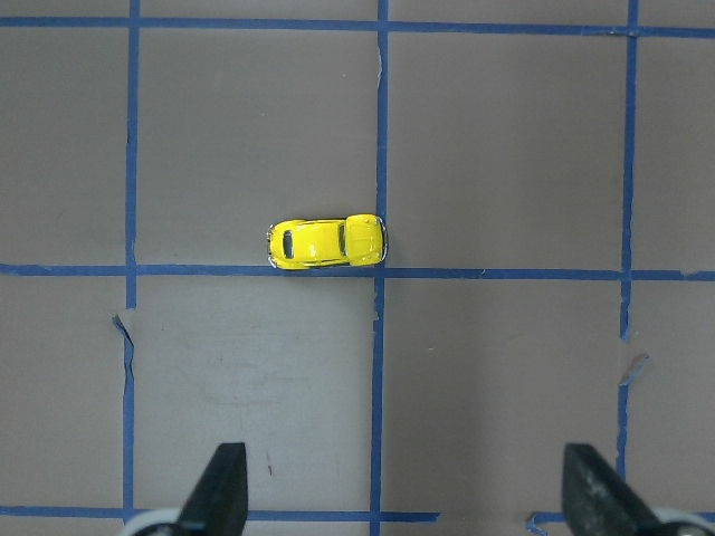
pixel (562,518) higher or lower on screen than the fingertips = Lower
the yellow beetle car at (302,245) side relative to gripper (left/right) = Left
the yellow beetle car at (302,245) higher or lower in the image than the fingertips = Higher
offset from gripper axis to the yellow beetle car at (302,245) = 6.5 centimetres to the left; 4.7 centimetres up
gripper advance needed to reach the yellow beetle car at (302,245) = 31.1 centimetres
